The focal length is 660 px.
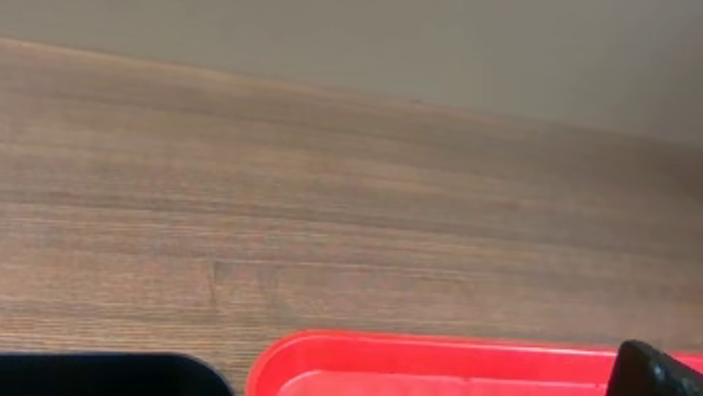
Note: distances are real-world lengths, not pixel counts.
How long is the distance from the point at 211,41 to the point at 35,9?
0.511ft

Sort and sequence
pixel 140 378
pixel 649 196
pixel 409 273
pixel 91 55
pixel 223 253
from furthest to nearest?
pixel 649 196, pixel 91 55, pixel 409 273, pixel 223 253, pixel 140 378

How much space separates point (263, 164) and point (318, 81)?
0.183 metres

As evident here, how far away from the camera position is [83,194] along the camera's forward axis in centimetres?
39.5

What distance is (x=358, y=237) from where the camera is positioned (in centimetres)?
45.1

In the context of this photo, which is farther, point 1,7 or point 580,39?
point 580,39

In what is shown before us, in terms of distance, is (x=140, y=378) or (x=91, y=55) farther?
(x=91, y=55)

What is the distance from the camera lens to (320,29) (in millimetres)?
614

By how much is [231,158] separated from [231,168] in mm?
16

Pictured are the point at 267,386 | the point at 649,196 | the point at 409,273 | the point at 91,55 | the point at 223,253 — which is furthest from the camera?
the point at 649,196

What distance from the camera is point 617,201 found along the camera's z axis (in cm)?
62.7

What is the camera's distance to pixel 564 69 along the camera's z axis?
0.717m

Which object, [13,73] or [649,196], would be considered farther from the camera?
[649,196]

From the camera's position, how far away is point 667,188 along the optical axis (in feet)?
2.252

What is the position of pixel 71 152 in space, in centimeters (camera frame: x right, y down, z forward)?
(-19.0, -3.1, 42.7)

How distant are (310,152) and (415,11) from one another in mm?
200

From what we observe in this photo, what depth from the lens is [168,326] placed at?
0.332m

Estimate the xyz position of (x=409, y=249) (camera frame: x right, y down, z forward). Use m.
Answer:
(0.038, 0.034, 0.458)

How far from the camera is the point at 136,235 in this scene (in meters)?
0.381

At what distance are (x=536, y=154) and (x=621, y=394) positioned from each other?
1.918 ft

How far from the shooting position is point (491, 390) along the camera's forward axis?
0.365 meters

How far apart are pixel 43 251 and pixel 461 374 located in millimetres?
235

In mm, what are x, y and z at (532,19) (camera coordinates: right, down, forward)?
(181, -181, 670)
